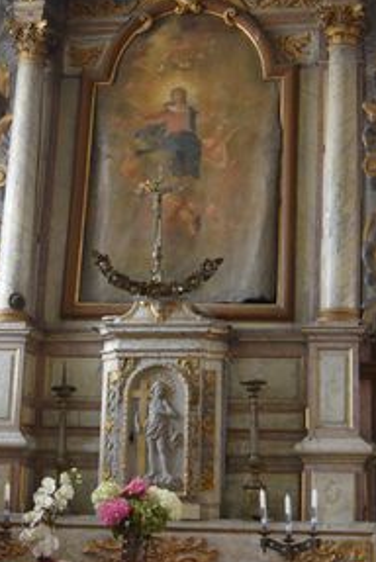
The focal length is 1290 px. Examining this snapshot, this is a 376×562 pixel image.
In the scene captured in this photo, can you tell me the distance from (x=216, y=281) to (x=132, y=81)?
1597 mm

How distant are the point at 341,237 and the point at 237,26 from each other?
69.3 inches

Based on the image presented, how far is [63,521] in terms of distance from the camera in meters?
7.81

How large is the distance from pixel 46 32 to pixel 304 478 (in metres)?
3.49

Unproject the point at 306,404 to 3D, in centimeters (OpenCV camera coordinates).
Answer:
(74, 77, 813)

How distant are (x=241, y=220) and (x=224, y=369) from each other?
39.9 inches

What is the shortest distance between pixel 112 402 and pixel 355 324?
1586 mm

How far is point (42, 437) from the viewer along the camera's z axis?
27.8ft

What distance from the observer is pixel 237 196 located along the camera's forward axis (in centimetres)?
855

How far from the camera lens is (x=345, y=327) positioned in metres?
8.01

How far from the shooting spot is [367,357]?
8361 mm

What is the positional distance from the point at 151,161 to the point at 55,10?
1.34 metres

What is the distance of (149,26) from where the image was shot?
9.02 m

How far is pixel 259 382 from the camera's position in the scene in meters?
7.95

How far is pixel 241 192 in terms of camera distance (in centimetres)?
856

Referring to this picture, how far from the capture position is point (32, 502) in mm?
8239

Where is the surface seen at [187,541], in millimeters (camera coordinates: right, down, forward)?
(-8, 1531, 7664)

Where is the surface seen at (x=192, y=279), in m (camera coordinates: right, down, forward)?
(0.03, -0.01, 8.18)
